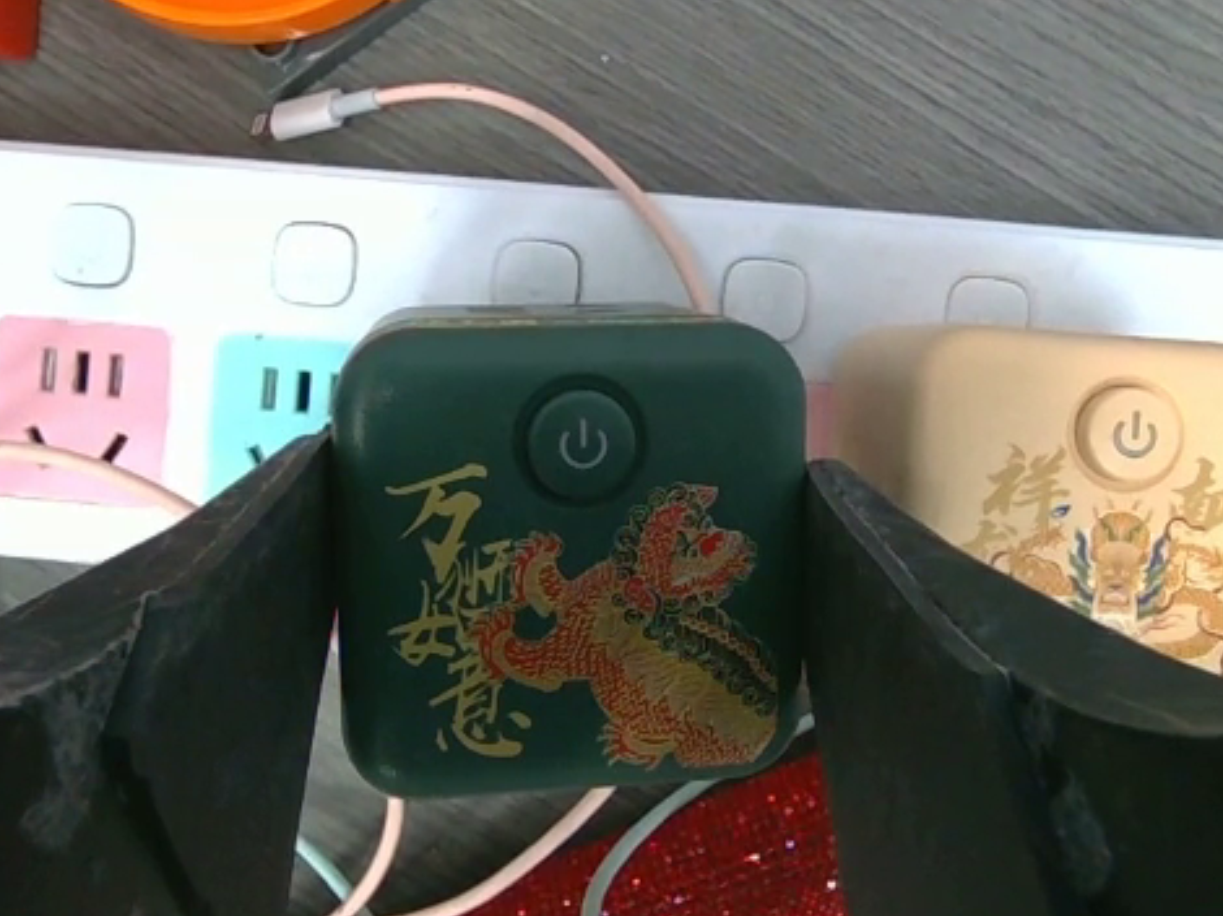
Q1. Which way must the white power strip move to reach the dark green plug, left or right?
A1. right

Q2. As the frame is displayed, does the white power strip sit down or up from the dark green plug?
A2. up

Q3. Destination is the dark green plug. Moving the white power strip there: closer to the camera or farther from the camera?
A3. closer

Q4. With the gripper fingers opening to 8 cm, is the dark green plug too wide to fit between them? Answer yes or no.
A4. no

